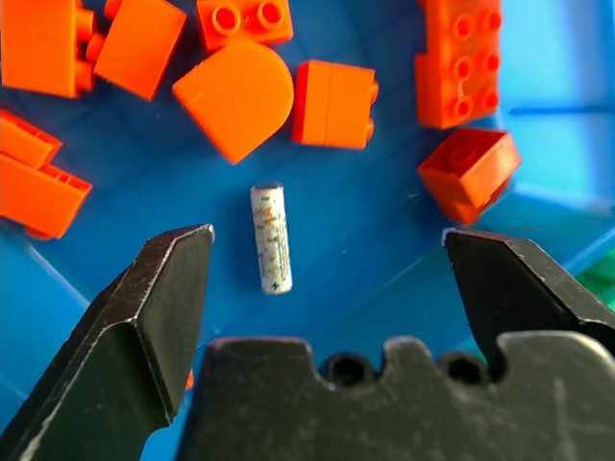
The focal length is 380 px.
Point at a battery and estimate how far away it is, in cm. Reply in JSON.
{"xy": [267, 210], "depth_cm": 15.1}
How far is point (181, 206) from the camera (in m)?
0.151
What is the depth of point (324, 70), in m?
0.140
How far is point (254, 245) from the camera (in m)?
0.167
